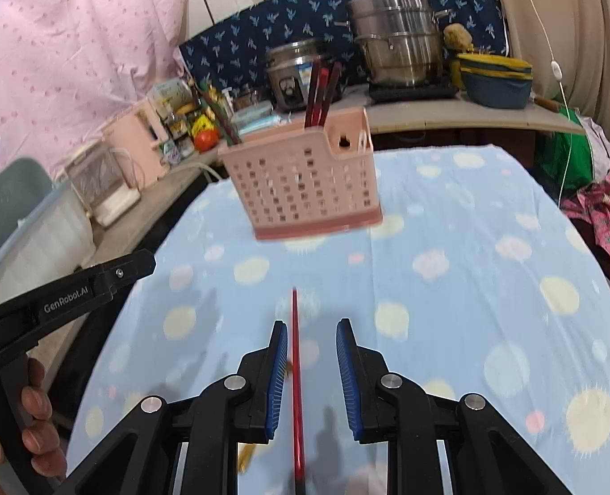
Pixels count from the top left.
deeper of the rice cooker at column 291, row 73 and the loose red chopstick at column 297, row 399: the rice cooker
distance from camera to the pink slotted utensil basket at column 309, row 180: 332 mm
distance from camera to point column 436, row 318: 233 mm
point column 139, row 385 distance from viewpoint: 261 mm
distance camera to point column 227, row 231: 447 mm
